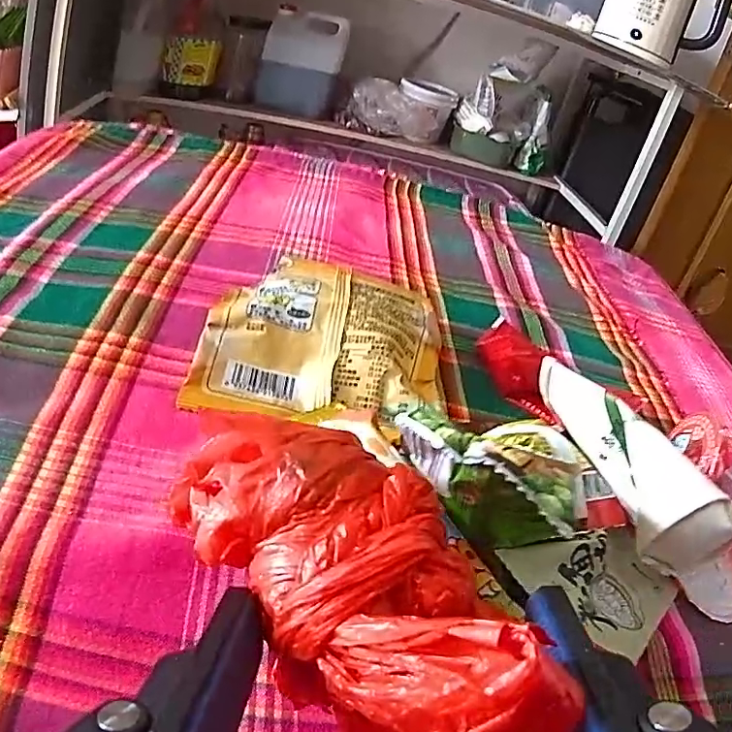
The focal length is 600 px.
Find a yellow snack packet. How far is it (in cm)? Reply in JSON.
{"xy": [315, 335], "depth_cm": 24.5}
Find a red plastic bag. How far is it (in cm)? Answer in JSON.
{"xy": [445, 694], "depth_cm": 8.8}
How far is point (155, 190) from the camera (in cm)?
34.9
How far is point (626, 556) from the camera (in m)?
0.215
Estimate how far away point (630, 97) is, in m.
1.126
